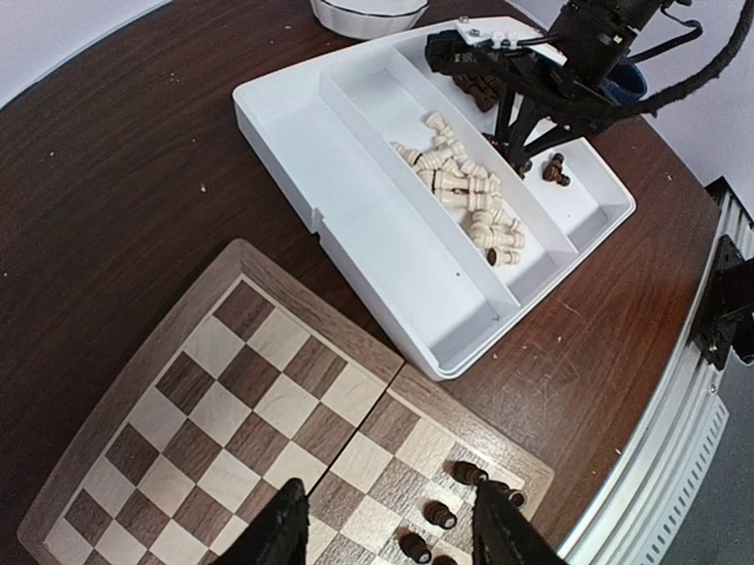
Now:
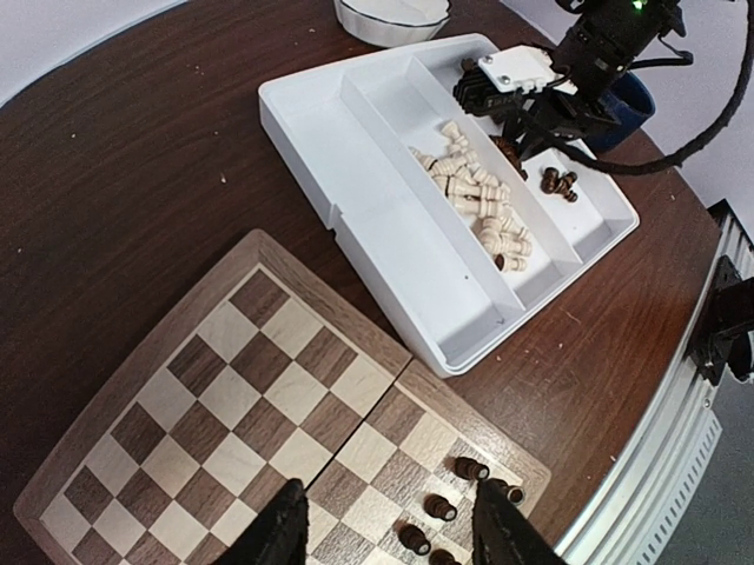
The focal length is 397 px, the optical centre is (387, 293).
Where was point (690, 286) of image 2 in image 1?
[691, 269]
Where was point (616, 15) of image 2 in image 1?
out of view
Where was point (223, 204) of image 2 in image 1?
[204, 214]
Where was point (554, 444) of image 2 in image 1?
[556, 441]
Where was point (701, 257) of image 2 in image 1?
[701, 238]
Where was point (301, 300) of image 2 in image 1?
[286, 310]
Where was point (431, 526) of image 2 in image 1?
[432, 533]
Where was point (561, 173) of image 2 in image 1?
[551, 158]
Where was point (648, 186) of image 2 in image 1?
[643, 168]
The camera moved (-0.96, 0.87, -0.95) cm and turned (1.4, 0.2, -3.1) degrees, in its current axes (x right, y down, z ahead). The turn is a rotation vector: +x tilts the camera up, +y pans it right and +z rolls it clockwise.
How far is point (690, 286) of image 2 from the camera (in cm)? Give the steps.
In image 1: (691, 269)
Lens distortion: too large to triangulate
Estimated depth ≈ 39.1 cm
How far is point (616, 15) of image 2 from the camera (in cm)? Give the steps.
In image 1: out of view, so can't triangulate
Estimated depth ≈ 21.1 cm
